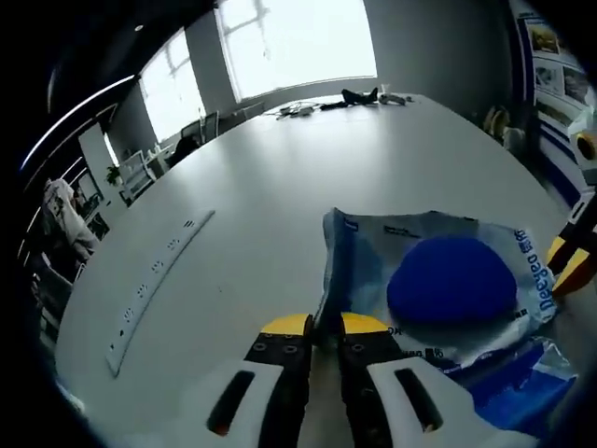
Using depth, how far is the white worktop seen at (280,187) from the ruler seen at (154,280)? ~22.5 cm.
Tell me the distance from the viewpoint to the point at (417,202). ~20.3 cm.
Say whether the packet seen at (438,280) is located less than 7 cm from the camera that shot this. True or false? False.
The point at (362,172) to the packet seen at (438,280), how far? ~19.7 cm.
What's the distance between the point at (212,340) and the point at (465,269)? ~20.4 cm.
